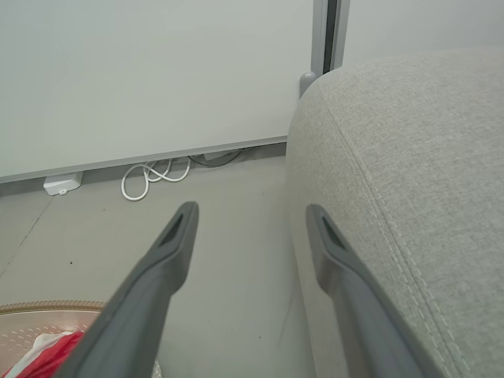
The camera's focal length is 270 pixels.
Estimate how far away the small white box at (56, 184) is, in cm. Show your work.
True size ~ 9.9 cm
Endpoints: (44, 187), (81, 181)
Size in pixels = sqrt((81 - 44)**2 + (187 - 181)**2) = 37 px
Distance from the camera = focal length * true size / size in pixels = 270 * 9.9 / 37 = 72.2 cm
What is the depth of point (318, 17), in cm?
53.3
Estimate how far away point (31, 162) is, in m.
0.691
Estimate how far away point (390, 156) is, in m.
0.201
